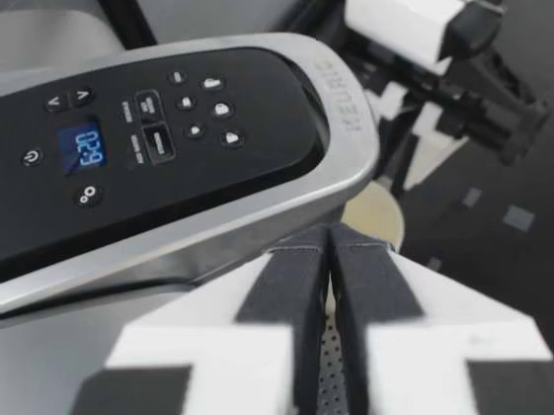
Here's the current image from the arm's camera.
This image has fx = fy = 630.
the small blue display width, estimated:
0.017 meters
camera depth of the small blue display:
0.259 meters
